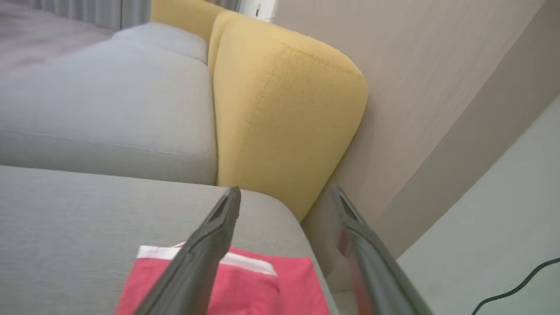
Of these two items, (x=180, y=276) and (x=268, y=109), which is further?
(x=268, y=109)

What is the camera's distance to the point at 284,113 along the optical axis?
1.593ft

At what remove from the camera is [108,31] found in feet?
8.366

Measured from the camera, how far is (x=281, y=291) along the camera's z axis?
0.894 ft

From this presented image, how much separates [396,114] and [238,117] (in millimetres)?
377

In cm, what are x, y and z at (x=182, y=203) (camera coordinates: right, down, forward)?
(-16.8, 4.9, 36.8)

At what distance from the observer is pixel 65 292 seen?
209mm

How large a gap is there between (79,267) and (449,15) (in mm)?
730

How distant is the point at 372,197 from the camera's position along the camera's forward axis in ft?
1.770

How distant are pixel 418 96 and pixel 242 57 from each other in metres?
0.464

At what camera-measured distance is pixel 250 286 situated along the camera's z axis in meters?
0.234

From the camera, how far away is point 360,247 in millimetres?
73

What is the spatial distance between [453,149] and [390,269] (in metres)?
0.502

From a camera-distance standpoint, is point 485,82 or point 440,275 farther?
point 440,275

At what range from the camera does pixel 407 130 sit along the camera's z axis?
0.476 meters

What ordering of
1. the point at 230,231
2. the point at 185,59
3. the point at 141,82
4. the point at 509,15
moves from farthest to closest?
the point at 185,59 > the point at 141,82 > the point at 509,15 > the point at 230,231

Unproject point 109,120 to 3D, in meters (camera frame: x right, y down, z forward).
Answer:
(-0.421, -0.135, 0.520)

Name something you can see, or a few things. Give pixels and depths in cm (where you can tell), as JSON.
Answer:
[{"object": "black cable", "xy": [525, 280]}, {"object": "garment", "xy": [262, 284], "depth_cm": 24.2}]
